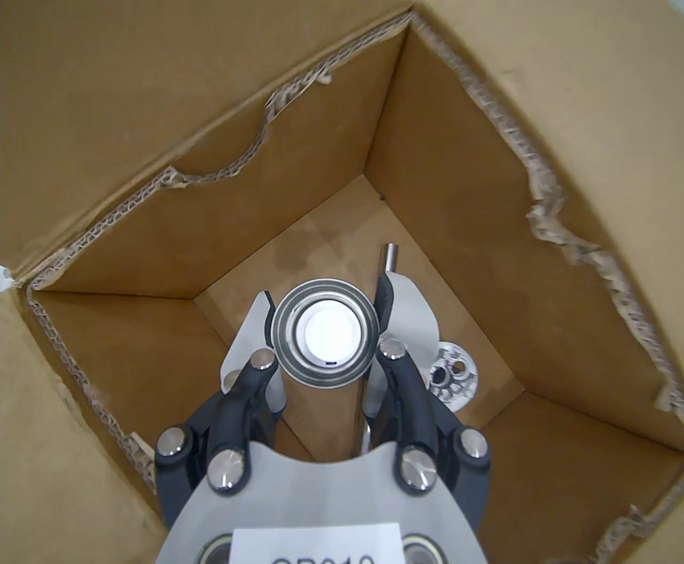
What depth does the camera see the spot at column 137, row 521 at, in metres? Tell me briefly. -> The spot at column 137, row 521 appears at a camera distance of 0.10 meters.
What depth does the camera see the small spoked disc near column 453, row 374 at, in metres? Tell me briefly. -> The small spoked disc near column 453, row 374 appears at a camera distance of 0.21 meters.
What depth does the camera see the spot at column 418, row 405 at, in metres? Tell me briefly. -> The spot at column 418, row 405 appears at a camera distance of 0.07 meters.
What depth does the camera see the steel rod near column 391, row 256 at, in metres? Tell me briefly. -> The steel rod near column 391, row 256 appears at a camera distance of 0.25 meters.
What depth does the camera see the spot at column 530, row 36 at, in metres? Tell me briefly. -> The spot at column 530, row 36 appears at a camera distance of 0.11 meters.
